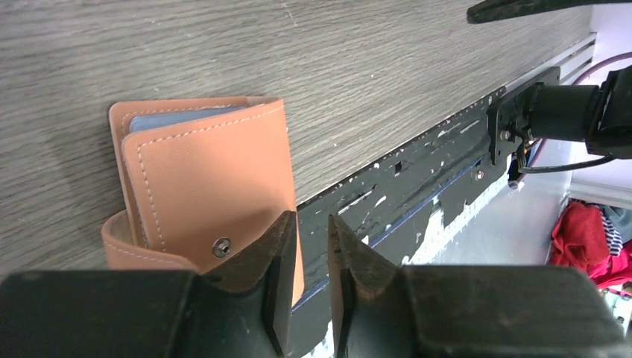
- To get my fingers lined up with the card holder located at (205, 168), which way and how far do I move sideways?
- Left by 39 mm
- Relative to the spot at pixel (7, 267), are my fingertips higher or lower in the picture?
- Higher
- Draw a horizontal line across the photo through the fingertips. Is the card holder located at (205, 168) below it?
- No
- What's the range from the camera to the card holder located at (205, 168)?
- 120 mm
